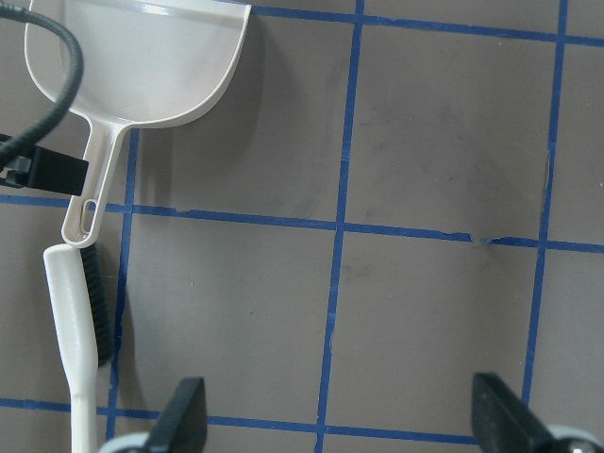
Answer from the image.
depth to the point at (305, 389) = 51.1 centimeters
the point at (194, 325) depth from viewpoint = 50.7 centimeters
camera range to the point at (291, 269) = 50.7 centimeters
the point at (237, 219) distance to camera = 50.5 centimeters
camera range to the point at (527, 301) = 51.2 centimeters
